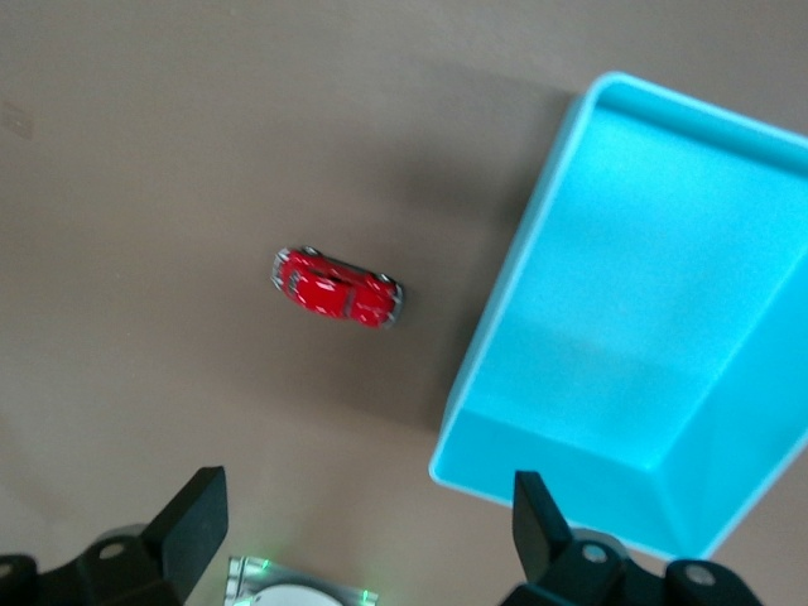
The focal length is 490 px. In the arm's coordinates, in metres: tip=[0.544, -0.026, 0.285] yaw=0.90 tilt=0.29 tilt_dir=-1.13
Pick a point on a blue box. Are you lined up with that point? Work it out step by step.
Blue box: pixel (505, 380)
Spot straight below the gripper: (434, 251)
Error right in the image ≈ 0.070 m
Error up in the image ≈ -0.128 m
Image right, in the arm's axes = (cos(yaw), sin(yaw)) = (cos(0.90), sin(0.90)) = (0.622, 0.783)
Image up, in the arm's axes = (-sin(yaw), cos(yaw)) = (-0.783, 0.622)
Move = error right × image right + error up × image up = 0.070 × (0.622, 0.783) + (-0.128) × (-0.783, 0.622) = (0.144, -0.025) m
Target = tip + move = (0.544, -0.026) + (0.144, -0.025) = (0.688, -0.051) m
Distance to move = √(0.144² + (-0.025)²) = 0.146 m
Lined up (within 0.02 m)? 0.146 ≥ 0.02, so no
